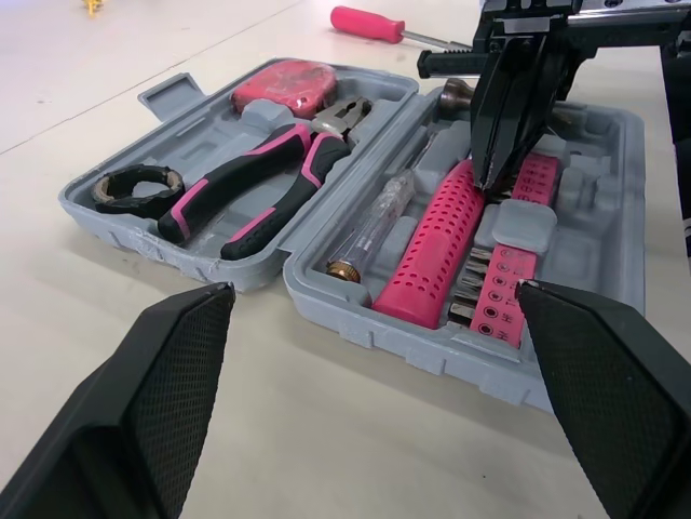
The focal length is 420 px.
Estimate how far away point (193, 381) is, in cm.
7.7
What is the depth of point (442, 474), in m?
0.122
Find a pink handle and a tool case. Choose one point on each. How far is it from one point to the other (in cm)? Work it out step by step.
Pink handle: at (414, 294), depth ≈ 14.8 cm
Tool case: at (596, 249), depth ≈ 17.5 cm
Offset in the image plane ≈ 8.3 cm
Depth offset = 17.5 - 14.8 = 2.7 cm
Straight-line distance = √(offset in the image plane² + depth offset²) = √(8.3² + 2.7²) = 8.7 cm
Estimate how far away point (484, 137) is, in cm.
18.5
